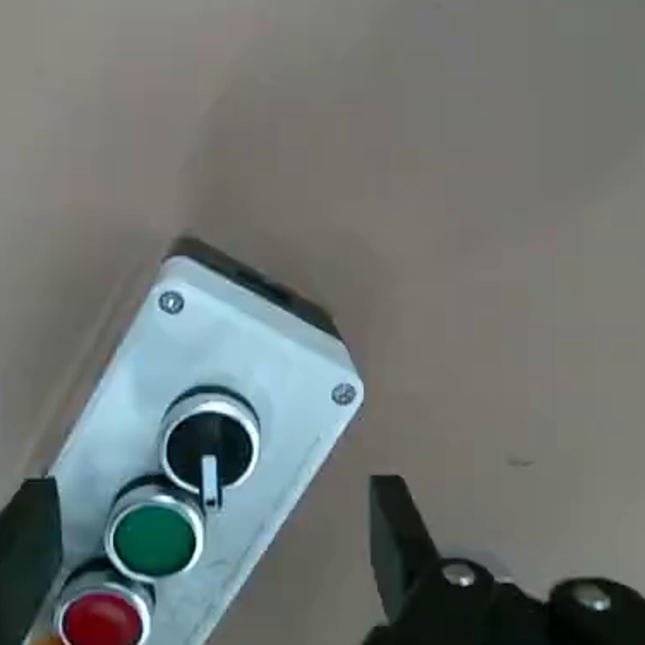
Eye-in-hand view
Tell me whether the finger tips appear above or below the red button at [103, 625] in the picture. above
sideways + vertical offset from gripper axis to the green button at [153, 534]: 2 centimetres left / 3 centimetres down
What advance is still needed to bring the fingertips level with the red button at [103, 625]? about 3 centimetres
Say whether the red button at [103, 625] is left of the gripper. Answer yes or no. yes
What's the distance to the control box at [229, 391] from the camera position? about 19 centimetres
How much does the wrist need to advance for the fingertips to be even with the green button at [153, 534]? about 3 centimetres
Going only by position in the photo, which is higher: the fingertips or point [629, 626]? the fingertips
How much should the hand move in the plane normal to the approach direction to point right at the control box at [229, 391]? 0 centimetres right and 1 centimetre up
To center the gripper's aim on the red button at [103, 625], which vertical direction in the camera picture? down
